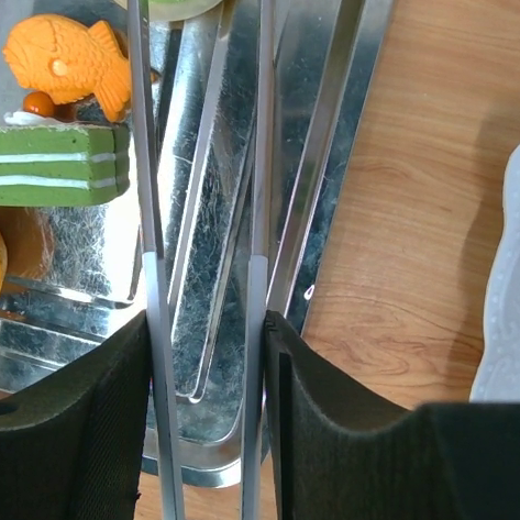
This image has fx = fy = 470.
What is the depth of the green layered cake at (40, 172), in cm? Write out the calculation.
True span ≈ 3.4 cm
Edge pixels: (40, 125), (40, 206)
Apparent span = 206 − 125 = 81 px
Distance from the camera = focal length × true span / apparent span = 470 × 3.4 / 81 = 19.7 cm
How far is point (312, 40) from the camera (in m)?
0.20
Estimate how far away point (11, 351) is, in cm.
26.1
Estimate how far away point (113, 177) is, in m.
0.22
